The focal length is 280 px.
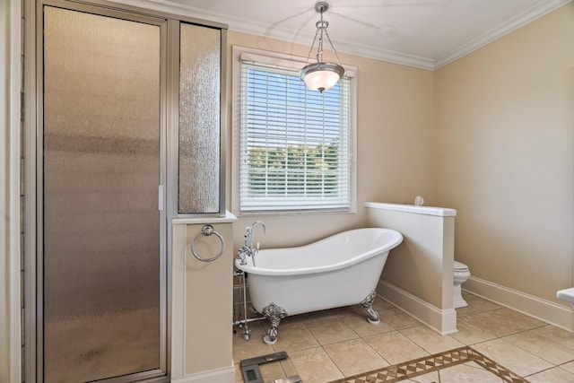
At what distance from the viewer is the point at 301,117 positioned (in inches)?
111

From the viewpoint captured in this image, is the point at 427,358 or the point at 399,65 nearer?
the point at 427,358

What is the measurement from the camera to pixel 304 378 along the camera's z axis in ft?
5.38

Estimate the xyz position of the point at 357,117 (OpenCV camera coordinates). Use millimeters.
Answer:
(773, -817, 3033)

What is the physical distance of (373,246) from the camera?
2.66 m

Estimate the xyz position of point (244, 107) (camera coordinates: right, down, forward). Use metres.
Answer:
(-0.40, -0.80, 2.61)

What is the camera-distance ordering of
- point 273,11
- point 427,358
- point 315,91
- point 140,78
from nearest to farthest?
1. point 140,78
2. point 427,358
3. point 273,11
4. point 315,91

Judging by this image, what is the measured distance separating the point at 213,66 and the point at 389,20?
1.86 meters

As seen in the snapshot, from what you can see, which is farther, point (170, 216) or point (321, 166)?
point (321, 166)

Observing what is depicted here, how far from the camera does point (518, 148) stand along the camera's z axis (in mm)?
2512

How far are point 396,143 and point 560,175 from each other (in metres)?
1.43

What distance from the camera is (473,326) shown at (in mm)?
2242

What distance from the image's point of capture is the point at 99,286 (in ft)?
4.58

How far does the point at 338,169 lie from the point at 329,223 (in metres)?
0.59

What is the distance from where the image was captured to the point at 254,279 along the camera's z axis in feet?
6.51

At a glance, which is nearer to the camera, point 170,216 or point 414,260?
point 170,216

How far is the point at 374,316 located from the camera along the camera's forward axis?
2326 millimetres

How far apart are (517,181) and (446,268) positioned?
1169mm

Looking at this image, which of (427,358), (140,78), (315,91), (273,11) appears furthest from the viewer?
(315,91)

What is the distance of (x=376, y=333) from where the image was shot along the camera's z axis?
7.11ft

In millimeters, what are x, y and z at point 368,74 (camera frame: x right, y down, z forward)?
(906, -1302, 3086)

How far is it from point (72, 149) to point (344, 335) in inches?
84.3

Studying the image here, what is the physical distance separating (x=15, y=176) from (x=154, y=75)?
782 mm
